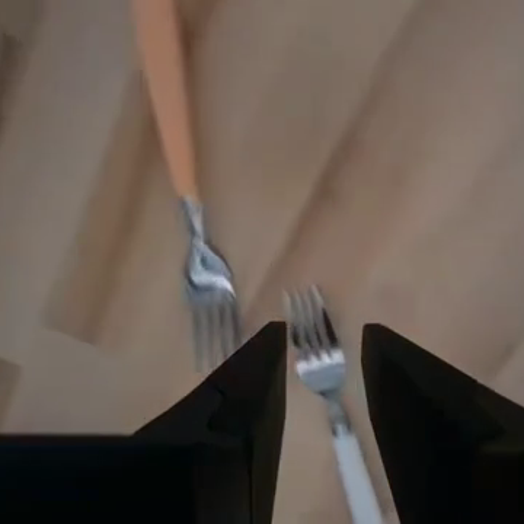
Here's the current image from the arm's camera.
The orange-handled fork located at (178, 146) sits 130mm from the gripper's fingertips.
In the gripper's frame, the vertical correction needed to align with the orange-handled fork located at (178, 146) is 35mm up.
